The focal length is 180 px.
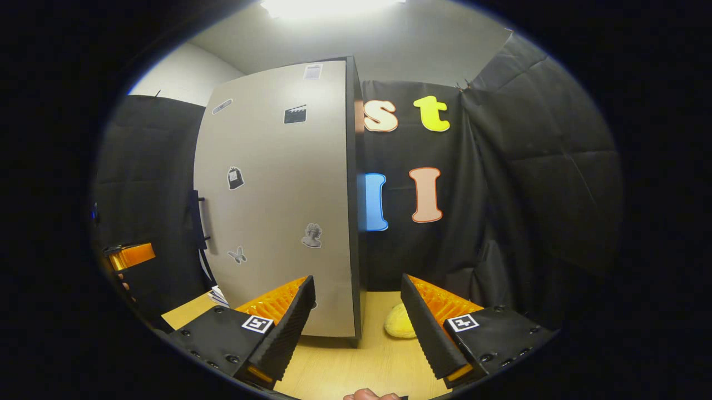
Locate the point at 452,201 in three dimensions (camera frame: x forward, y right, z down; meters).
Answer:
(0.880, 0.519, -0.018)

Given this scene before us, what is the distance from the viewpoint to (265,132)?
0.915ft

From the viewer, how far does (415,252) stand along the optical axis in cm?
89.4

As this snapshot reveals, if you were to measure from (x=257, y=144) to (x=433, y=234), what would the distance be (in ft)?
3.00

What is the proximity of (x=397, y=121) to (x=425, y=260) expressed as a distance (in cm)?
87.8

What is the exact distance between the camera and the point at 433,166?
2.846ft

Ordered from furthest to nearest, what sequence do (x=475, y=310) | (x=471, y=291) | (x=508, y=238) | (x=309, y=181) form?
(x=471, y=291), (x=508, y=238), (x=309, y=181), (x=475, y=310)

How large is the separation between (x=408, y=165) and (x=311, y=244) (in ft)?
2.32

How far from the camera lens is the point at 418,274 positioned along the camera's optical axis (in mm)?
908

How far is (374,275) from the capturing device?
884 millimetres

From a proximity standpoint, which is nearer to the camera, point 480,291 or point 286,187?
point 286,187

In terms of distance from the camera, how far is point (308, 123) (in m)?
0.28

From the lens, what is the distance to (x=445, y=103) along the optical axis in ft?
2.77

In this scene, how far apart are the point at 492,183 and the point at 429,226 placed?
431 mm

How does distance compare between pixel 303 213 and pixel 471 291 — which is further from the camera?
pixel 471 291

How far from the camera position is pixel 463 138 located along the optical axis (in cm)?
84.4

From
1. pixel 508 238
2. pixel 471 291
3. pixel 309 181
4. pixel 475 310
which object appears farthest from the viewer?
pixel 471 291

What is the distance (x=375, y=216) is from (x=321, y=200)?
1.795ft

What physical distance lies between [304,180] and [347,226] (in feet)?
0.39

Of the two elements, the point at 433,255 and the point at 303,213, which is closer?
the point at 303,213

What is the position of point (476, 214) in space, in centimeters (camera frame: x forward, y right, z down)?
(79.9, 63.3, 6.3)

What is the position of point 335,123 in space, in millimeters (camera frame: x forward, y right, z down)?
(282, -39, -161)

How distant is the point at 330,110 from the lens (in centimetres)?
27.7
